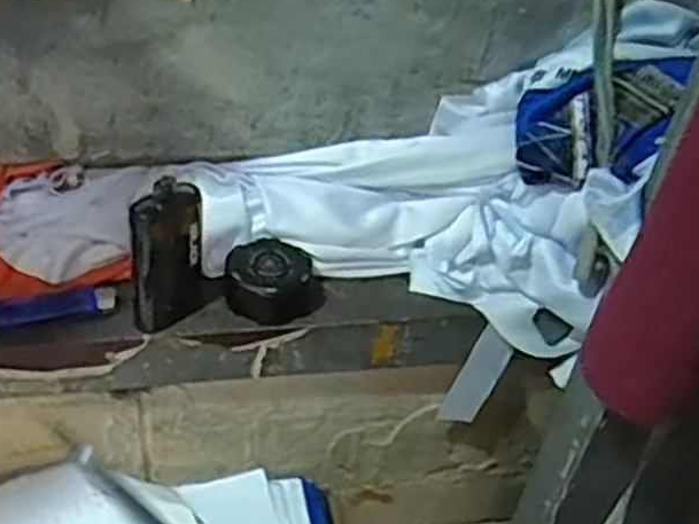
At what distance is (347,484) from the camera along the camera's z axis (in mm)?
680

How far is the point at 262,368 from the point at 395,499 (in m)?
0.213

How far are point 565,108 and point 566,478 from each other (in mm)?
252

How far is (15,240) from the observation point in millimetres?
533

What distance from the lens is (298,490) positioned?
639 millimetres

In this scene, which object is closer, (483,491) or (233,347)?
(233,347)

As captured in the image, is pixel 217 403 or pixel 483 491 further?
pixel 483 491

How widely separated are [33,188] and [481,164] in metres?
0.289

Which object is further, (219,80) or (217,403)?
(217,403)

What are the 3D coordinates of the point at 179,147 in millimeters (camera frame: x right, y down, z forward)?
(-111, -75, 554)

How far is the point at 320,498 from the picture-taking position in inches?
25.39

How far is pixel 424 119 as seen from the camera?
57.9 centimetres

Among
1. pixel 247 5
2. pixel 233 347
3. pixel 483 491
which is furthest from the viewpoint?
pixel 483 491

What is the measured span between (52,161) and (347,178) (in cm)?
19.3

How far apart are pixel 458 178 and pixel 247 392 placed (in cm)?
20.2

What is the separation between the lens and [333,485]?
2.216ft

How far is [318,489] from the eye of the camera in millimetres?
650

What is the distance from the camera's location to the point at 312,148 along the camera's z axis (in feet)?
1.893

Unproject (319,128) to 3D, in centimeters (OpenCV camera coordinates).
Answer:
(-2.1, -8.8, 56.9)

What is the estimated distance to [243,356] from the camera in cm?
55.1

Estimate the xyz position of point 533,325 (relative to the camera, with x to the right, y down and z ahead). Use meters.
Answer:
(0.123, 0.043, 0.595)

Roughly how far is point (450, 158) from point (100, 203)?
0.758ft

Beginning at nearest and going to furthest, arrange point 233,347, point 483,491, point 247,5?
1. point 247,5
2. point 233,347
3. point 483,491
